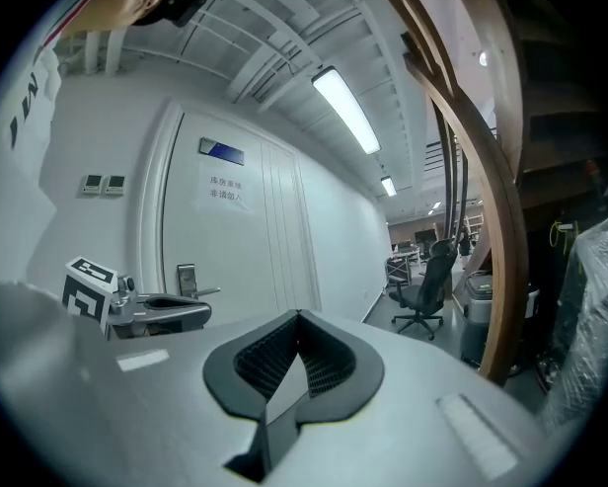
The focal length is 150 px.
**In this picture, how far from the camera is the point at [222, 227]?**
68 cm

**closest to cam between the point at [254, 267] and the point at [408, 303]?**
the point at [254, 267]

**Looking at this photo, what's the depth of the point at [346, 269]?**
162 cm

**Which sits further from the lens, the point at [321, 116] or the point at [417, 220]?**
the point at [417, 220]

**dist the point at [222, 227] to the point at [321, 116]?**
151 cm

